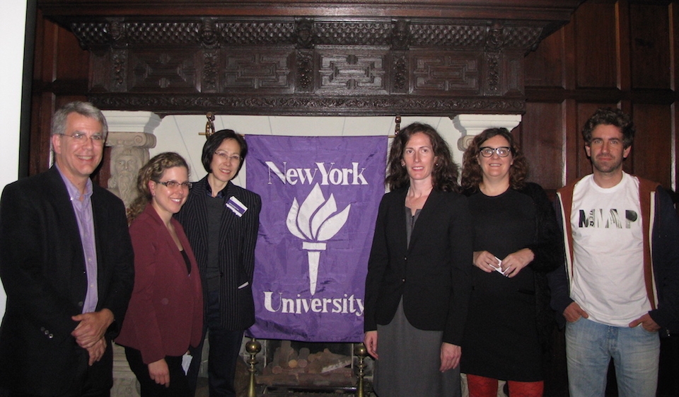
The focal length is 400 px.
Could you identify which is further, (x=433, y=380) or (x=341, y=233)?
(x=341, y=233)

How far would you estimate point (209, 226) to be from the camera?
2.05 metres

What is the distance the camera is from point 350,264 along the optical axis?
2.46m

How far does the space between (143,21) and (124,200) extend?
105 centimetres

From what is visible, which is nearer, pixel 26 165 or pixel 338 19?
pixel 26 165

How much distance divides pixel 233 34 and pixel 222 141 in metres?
0.74

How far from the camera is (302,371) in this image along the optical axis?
104 inches

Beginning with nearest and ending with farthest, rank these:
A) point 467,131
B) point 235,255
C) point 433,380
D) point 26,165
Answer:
point 26,165, point 433,380, point 235,255, point 467,131

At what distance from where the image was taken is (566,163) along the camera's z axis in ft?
8.75

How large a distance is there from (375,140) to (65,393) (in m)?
1.92

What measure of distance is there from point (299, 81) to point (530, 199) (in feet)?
4.77

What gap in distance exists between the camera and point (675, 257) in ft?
6.13

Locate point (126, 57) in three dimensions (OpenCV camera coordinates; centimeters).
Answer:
(-129, -85, 243)

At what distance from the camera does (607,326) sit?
188 cm

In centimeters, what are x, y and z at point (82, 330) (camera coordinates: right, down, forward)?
(-97, 50, 151)

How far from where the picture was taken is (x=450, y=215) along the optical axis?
1.66 m

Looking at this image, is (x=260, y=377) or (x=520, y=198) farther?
(x=260, y=377)

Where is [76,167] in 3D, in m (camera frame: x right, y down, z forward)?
(-1.04, -0.12, 1.58)

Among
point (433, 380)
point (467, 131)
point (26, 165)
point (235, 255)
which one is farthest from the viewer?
point (467, 131)

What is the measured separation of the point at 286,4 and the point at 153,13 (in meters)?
0.76

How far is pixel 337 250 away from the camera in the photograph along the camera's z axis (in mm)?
2465

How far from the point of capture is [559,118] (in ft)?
8.84

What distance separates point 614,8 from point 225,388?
3.41 meters
